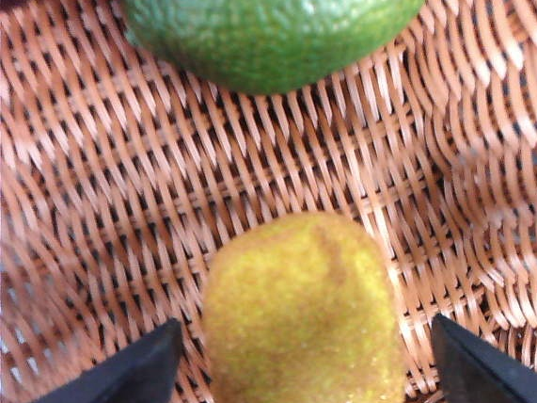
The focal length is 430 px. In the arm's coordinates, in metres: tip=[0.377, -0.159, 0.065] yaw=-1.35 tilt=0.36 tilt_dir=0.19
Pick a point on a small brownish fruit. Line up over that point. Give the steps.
Small brownish fruit: at (306, 333)
Going straight down, the gripper lands at: (311, 328)
Offset right in the image ≈ -0.002 m
Offset up in the image ≈ 0.005 m
Image right, in the arm's axes = (cos(yaw), sin(yaw)) = (cos(-1.35), sin(-1.35)) = (0.219, -0.976)
Image up, in the arm's axes = (-sin(yaw), cos(yaw)) = (0.976, 0.219)
Move = offset right · image right + offset up · image up = -0.002 · (0.219, -0.976) + 0.005 · (0.976, 0.219) = (0.004, 0.003) m
Target = tip + move = (0.377, -0.159) + (0.004, 0.003) = (0.381, -0.156) m
Distance to move = √(0.004² + 0.003²) = 0.005 m
Already lined up (within 0.02 m)? 0.005 < 0.02, so yes
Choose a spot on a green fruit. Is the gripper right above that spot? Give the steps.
Green fruit: at (267, 36)
Going straight down, the gripper lands at: (311, 328)
Offset right in the image ≈ -0.011 m
Offset up in the image ≈ 0.074 m
Image right, in the arm's axes = (cos(yaw), sin(yaw)) = (cos(-1.35), sin(-1.35)) = (0.219, -0.976)
Image up, in the arm's axes = (-sin(yaw), cos(yaw)) = (0.976, 0.219)
Move = offset right · image right + offset up · image up = -0.011 · (0.219, -0.976) + 0.074 · (0.976, 0.219) = (0.070, 0.027) m
Target = tip + move = (0.377, -0.159) + (0.070, 0.027) = (0.447, -0.132) m
Distance to move = √(0.070² + 0.027²) = 0.075 m
Lined up (within 0.02 m)? 0.075 ≥ 0.02, so no
